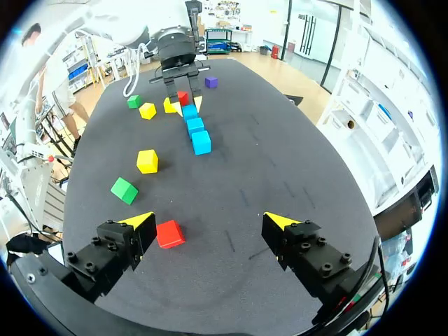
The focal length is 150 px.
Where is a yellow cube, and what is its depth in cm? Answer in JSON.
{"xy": [147, 159], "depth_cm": 23.3}
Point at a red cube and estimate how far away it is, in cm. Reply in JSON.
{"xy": [170, 237], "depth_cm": 16.3}
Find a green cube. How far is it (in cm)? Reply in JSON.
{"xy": [122, 189], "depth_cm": 19.8}
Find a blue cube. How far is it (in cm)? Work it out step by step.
Position in the image: (201, 140)
Edges: (198, 131), (204, 153)
Size in the image = sqrt((204 - 198)^2 + (153 - 131)^2) = 23 px
Actual size: about 4.1 cm
Distance = focal length * actual size / size in the image = 150 * 4.1 / 23 = 26.7 cm
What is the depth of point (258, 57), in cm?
326.4
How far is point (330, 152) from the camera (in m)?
0.289
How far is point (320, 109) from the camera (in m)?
1.866
